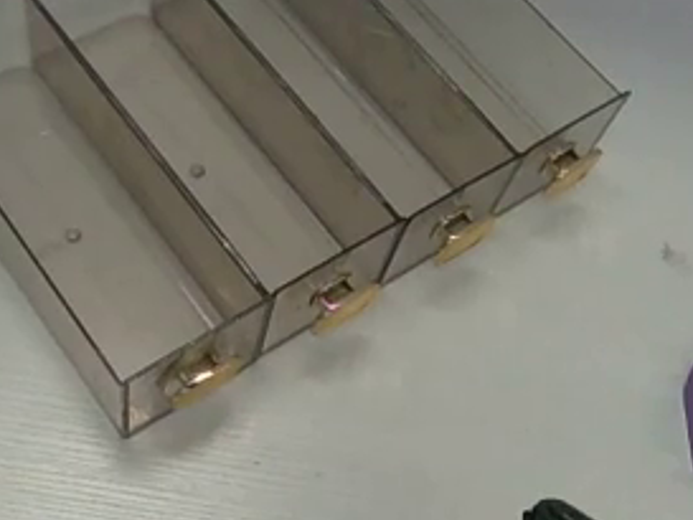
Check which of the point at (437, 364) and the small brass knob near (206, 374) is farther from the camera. point at (437, 364)
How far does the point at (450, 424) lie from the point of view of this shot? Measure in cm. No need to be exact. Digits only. 50
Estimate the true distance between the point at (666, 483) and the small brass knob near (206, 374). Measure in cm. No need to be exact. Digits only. 24
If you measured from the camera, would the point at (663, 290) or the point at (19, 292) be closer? point at (19, 292)
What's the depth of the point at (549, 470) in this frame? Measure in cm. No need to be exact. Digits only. 50
